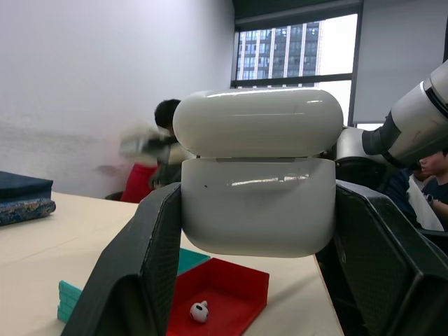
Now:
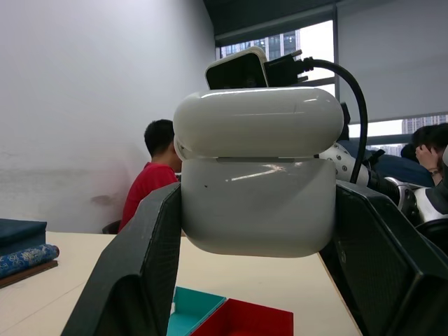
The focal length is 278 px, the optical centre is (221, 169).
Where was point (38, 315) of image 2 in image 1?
[37, 255]
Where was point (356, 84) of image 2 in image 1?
moved
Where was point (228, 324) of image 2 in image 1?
[208, 279]
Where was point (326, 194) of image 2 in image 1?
on the gripper
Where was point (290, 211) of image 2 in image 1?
moved
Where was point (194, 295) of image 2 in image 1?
[180, 251]
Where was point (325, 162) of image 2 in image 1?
on the gripper
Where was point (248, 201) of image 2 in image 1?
moved
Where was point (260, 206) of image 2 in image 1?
moved
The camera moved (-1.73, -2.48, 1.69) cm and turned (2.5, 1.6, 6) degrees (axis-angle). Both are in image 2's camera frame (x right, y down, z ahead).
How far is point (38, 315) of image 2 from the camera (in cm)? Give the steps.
In image 1: (37, 255)
Lens distortion: small
Corrected for the turn = (37, 255) rotated by (-2.5, -1.6, -6) degrees = (34, 290)
Parallax in y = 290 - 315 = -25 px
Pixels from centre = 290 - 169 = 121 px
Depth = (focal length × move down - pixels from centre × move ahead) / parallax = (278 × (-2.48) - 121 × 1.69) / (-25) = (-689.44 - 204.49) / (-25) = -893.93 / (-25) = 35.8 cm
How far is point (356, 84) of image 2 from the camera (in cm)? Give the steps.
In image 1: it moved, so can't triangulate
Depth ≈ 21.7 cm
